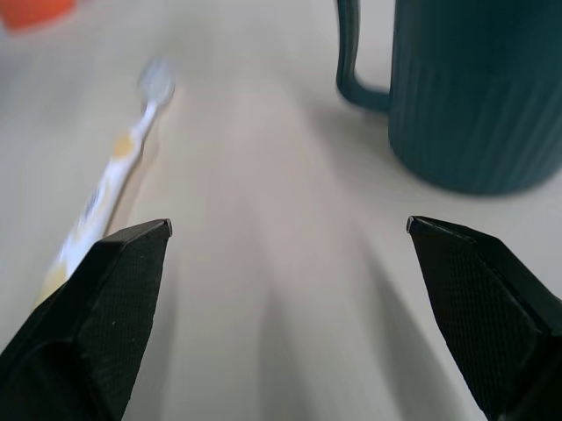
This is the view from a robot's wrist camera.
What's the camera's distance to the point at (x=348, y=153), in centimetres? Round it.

18

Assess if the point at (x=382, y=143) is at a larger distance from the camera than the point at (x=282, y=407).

yes

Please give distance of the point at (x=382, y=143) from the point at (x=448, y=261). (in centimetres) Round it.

11

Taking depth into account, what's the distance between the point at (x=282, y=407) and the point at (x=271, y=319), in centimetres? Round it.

3

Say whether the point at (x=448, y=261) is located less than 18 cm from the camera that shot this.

yes

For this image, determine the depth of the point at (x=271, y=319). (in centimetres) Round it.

13

